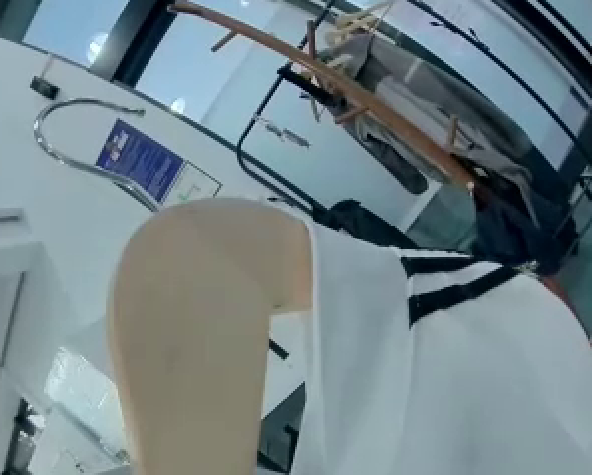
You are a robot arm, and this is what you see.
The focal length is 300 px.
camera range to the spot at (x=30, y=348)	1.8m
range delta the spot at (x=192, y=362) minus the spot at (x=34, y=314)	-1.7m
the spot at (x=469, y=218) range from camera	1.6m
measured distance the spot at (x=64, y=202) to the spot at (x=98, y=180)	0.4m
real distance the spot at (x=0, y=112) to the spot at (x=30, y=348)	2.1m
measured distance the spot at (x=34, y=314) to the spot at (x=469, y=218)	3.0m
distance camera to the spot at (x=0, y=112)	1.7m
